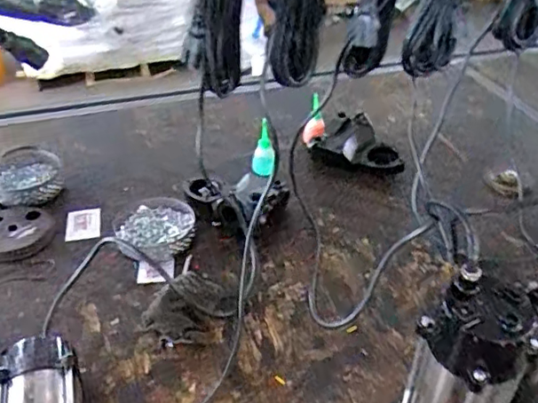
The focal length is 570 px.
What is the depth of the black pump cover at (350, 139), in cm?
116.5
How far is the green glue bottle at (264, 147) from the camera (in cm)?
114.9
